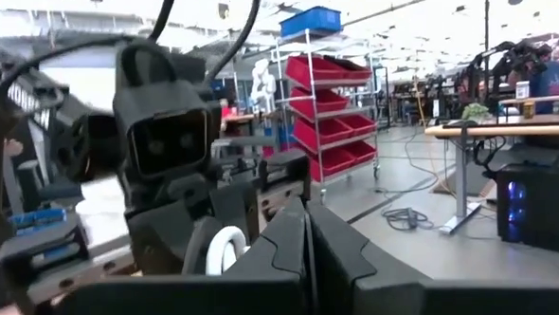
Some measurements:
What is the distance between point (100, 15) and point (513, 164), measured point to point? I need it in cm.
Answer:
Roughly 509.1 cm in a straight line.
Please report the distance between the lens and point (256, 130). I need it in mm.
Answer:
Looks like 3984 mm.
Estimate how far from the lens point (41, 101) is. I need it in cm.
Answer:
Its depth is about 30.5 cm.
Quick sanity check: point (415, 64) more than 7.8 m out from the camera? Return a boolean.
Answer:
False
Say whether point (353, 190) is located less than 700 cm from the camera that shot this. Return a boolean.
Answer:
True
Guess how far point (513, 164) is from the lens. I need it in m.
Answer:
2.010 m, roughly.
